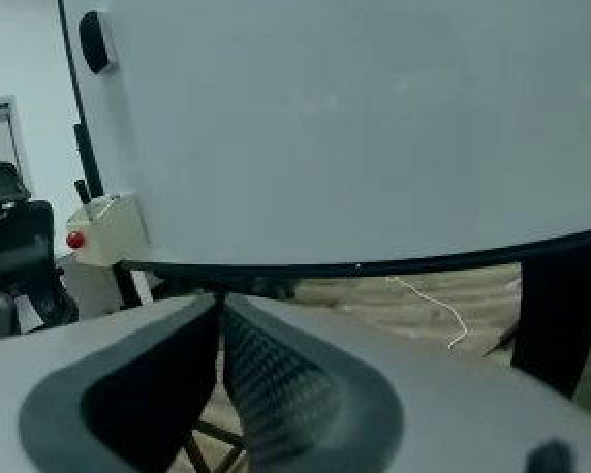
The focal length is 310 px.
closer one? the point at column 434, row 323 / the point at column 379, row 271
The point at column 379, row 271.
How far away does the point at column 329, row 7 sit from the point where this was shot?
About 0.281 meters.
At what distance from the camera does the point at column 168, row 112 appear?
About 0.415 meters.
Between the point at column 344, row 294 and the point at column 315, row 213, which is further from where the shot was taken?
The point at column 344, row 294.
Given 0.5 meters, is the point at column 29, row 244 nearer the camera than that?
Nope.
Compute the norm of the vector from the point at column 329, row 7 to the point at column 29, row 244.
About 1.442 meters.
